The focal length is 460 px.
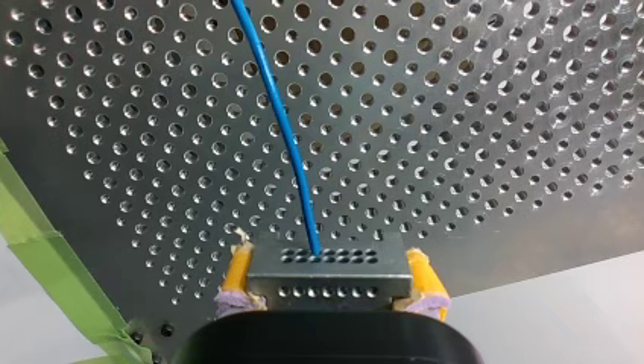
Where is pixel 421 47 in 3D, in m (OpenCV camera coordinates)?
(0.057, -0.087, 0.270)

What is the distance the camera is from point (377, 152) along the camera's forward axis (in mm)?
298

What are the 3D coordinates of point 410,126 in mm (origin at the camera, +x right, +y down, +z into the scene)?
(55, -43, 288)

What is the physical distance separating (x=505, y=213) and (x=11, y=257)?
1.196 ft

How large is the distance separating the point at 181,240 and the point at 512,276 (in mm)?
251

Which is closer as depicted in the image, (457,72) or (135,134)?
(457,72)

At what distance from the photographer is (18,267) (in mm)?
350

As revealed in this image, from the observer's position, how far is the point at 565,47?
26.4 centimetres

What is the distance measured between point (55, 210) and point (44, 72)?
0.328 ft

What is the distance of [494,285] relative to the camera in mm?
355

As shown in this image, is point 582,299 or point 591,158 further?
point 582,299

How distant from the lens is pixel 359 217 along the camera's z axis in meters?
0.323

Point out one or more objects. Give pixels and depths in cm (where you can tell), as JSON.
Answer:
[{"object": "connector", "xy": [327, 276]}, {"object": "cable", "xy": [289, 137]}, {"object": "counter", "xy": [492, 114], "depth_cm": 28.4}]

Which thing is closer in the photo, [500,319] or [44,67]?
[44,67]

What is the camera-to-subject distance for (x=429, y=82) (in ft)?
0.913

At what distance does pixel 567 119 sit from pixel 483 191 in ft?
0.221

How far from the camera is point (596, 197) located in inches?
12.40

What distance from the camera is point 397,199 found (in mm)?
316
